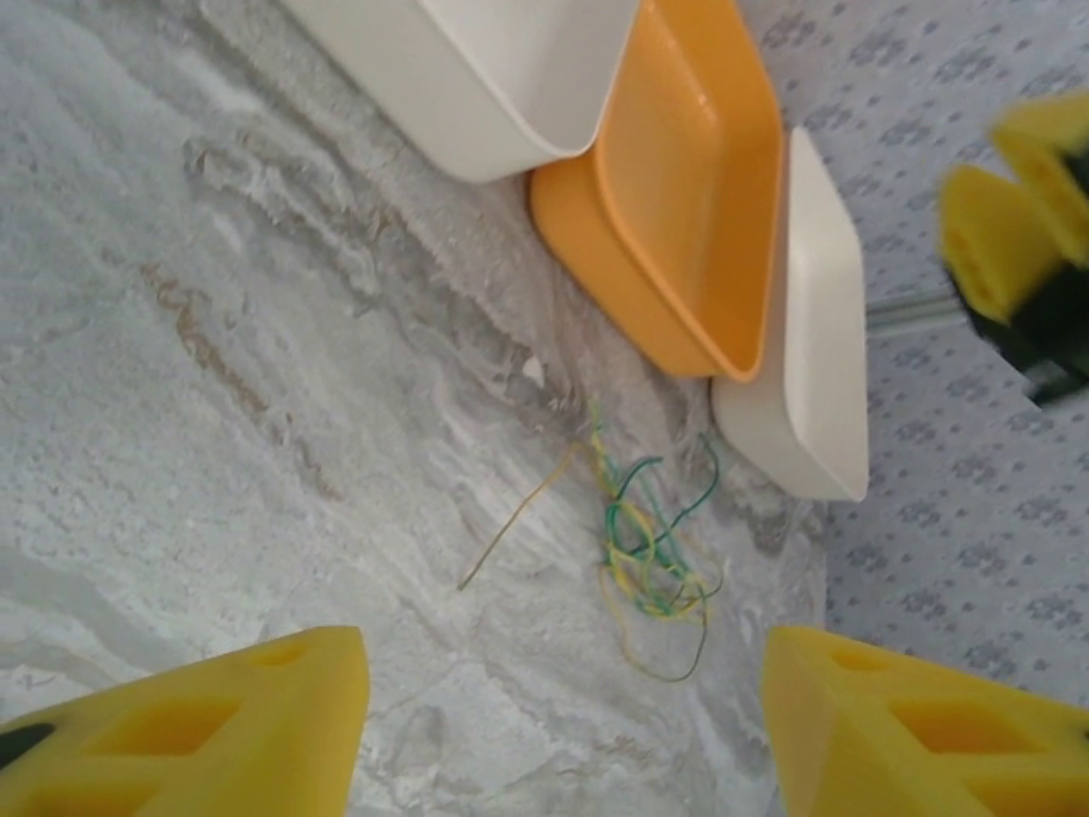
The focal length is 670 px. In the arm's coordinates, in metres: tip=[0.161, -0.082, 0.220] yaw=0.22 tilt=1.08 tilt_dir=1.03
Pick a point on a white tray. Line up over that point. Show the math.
White tray: pixel (538, 63)
Going straight down, the gripper lands at: (67, 609)
Error right in the picture ≈ 0.209 m
Error up in the picture ≈ 0.345 m
Picture right, in the arm's axes = (cos(yaw), sin(yaw)) = (cos(0.22), sin(0.22)) = (0.976, 0.218)
Picture up, in the arm's axes = (-sin(yaw), cos(yaw)) = (-0.218, 0.976)
Move = error right × picture right + error up × picture up = 0.209 × (0.976, 0.218) + 0.345 × (-0.218, 0.976) = (0.129, 0.382) m
Goal = tip + move = (0.161, -0.082) + (0.129, 0.382) = (0.290, 0.300) m
Distance to move = √(0.129² + 0.382²) = 0.403 m
Lined up before the move (within 0.02 m)? 0.403 ≥ 0.02, so no
